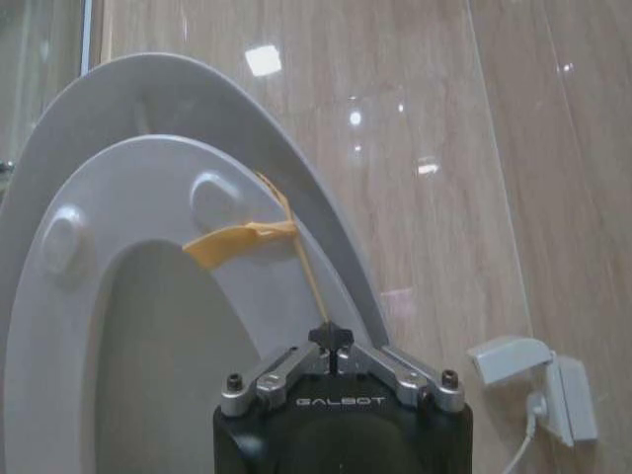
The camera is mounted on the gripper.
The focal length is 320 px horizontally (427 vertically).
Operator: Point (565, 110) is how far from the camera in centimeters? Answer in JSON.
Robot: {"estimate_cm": 53.7}
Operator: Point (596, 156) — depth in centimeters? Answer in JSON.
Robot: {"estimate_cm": 48.3}
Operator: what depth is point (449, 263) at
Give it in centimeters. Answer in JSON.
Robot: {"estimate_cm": 63.2}
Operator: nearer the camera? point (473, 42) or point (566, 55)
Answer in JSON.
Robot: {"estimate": "point (566, 55)"}
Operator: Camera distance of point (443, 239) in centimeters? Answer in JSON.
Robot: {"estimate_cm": 64.0}
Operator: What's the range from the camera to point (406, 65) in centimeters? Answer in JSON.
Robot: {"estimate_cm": 71.0}
